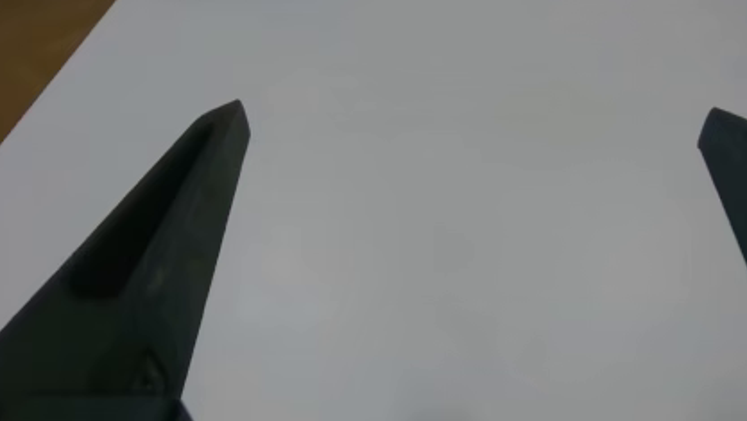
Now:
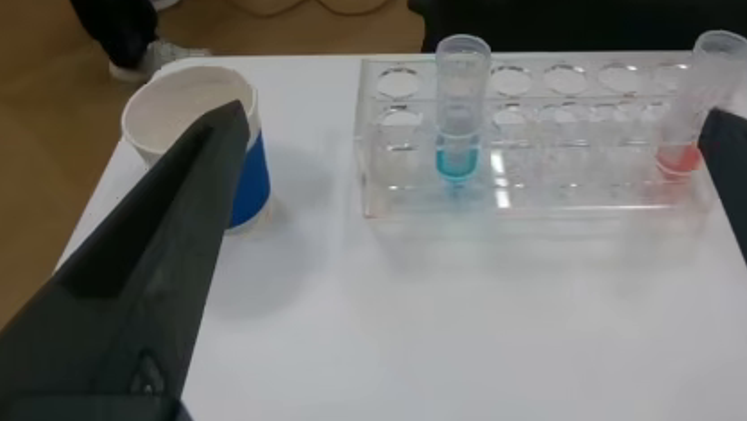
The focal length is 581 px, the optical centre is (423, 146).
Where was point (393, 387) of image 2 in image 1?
[393, 17]
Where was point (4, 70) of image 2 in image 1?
[32, 39]
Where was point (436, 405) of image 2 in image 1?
[425, 24]
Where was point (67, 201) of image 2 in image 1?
hidden
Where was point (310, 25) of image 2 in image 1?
hidden
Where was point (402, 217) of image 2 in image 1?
out of view
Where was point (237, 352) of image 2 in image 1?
[276, 6]
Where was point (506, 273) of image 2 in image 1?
out of view
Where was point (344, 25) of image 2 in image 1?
hidden
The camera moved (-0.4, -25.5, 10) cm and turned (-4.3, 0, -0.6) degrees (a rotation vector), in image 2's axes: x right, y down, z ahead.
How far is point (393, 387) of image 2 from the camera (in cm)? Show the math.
Same point in image 1: (393, 17)
Lens distortion: small
With the camera's turn undone = (393, 17) rotated by (4.3, 0, 0.6) degrees = (394, -30)
Disparity in y = -30 − 387 = -417 px
Pixels from centre = -30 − 146 = -176 px
Depth = (focal length × move down − pixels from centre × move ahead) / disparity = (581 × (-25.5) − (-176) × 10) / (-417) = (-14815.5 − (-1760)) / (-417) = -13055.5 / (-417) = 31.3 cm
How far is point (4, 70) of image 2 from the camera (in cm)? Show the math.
Same point in image 1: (32, 39)
Lens distortion: small
With the camera's turn undone = (32, 39) rotated by (4.3, 0, 0.6) degrees = (27, -11)
Disparity in y = -11 − 70 = -81 px
Pixels from centre = -11 − 146 = -157 px
Depth = (focal length × move down − pixels from centre × move ahead) / disparity = (581 × (-25.5) − (-157) × 10) / (-81) = (-14815.5 − (-1570)) / (-81) = -13245.5 / (-81) = 163.5 cm
